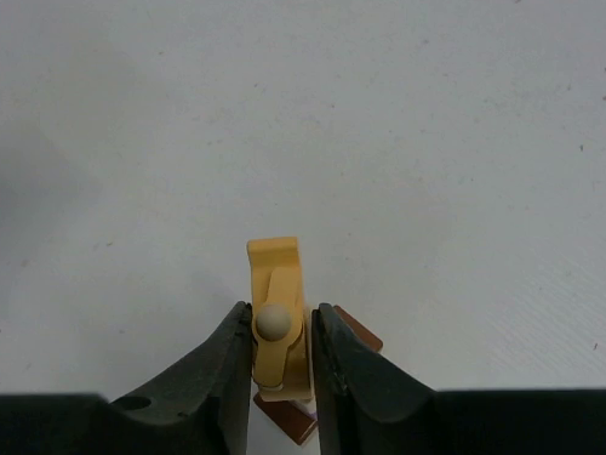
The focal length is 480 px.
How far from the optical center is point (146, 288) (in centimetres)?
28.3

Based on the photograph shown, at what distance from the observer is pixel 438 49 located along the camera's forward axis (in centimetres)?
34.9

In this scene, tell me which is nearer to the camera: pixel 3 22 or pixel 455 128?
pixel 455 128

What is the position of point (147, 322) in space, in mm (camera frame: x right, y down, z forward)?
(-91, 55, 273)

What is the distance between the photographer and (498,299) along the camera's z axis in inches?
10.47

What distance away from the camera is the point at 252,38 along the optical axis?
14.46 inches

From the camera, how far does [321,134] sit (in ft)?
1.061

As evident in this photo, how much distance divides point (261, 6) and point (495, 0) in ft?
0.588

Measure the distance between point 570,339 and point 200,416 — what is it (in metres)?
0.245

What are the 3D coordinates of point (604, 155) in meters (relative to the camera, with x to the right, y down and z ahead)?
(0.187, -0.044, 0.301)

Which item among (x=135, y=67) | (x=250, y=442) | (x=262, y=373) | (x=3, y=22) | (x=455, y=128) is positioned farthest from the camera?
(x=3, y=22)

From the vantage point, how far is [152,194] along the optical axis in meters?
0.311

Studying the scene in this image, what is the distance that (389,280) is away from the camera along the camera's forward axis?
0.275 meters

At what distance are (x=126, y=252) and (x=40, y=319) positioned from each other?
0.063 meters

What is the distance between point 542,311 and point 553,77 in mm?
168

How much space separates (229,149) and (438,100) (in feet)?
0.478

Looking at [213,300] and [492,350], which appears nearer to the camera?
[492,350]

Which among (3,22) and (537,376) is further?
(3,22)

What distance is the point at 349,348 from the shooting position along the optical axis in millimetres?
105

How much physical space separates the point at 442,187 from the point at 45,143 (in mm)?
277

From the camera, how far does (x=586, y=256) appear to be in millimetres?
273

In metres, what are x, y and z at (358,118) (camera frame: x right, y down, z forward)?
(0.037, -0.074, 0.327)

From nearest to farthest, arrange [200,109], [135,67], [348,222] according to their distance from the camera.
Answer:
[348,222] → [200,109] → [135,67]
